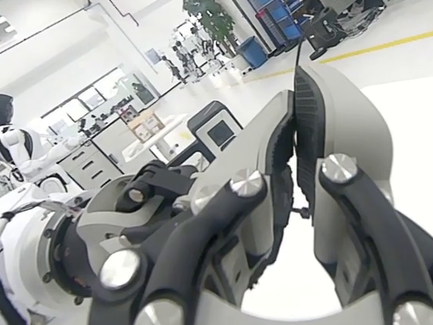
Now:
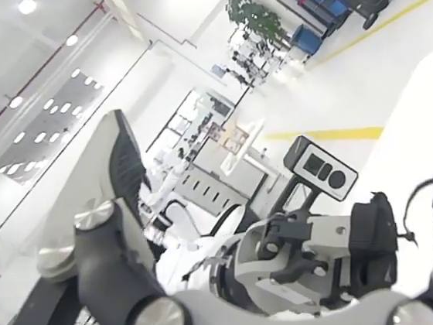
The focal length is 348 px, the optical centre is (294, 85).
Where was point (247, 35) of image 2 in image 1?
[196, 30]
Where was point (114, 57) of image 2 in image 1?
[41, 5]
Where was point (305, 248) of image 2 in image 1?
[176, 203]
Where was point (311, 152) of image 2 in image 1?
[222, 118]
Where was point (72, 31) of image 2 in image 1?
out of view
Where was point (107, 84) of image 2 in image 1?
[21, 31]
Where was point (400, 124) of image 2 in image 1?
hidden
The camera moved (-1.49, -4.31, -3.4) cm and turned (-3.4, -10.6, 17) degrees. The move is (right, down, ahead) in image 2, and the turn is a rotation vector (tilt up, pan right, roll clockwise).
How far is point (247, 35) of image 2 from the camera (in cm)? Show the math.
Match in image 1: (196, 30)
Lens distortion: small
Without the rotation = (196, 30) rotated by (3.4, 10.6, -17) degrees = (247, 32)
Disparity in y = 32 − 35 = -3 px, too small to triangulate
Estimated depth ≈ 625.6 cm
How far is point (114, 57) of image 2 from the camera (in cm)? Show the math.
Match in image 1: (41, 5)
Lens distortion: small
Without the rotation = (41, 5) rotated by (3.4, 10.6, -17) degrees = (113, 55)
Disparity in y = 55 − 57 = -2 px, too small to triangulate
Estimated depth ≈ 694.3 cm
